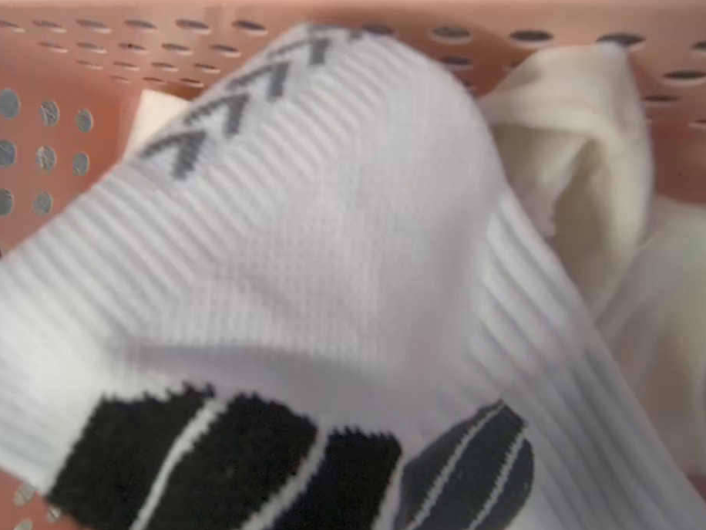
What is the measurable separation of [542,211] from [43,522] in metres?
0.210

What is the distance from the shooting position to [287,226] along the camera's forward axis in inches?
3.20

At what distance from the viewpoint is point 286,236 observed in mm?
81

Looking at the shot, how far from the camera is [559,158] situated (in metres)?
0.111

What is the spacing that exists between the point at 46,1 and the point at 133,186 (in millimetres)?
72

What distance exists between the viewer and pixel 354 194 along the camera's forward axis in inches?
3.41

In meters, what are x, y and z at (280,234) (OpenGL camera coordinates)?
(-0.012, 0.004, -0.080)

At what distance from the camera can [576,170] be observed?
0.374 feet

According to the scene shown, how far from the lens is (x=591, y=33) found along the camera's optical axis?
0.100 meters

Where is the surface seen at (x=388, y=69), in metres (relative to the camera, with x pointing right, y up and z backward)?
(0.006, 0.033, -0.095)

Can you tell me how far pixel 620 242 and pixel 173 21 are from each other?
109 millimetres

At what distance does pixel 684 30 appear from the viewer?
9.5cm

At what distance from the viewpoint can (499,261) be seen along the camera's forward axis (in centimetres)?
10.0

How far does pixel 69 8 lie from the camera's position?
117 mm

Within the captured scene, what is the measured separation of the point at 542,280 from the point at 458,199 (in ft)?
0.071

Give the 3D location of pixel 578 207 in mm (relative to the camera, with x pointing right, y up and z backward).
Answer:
(47, 11, -117)
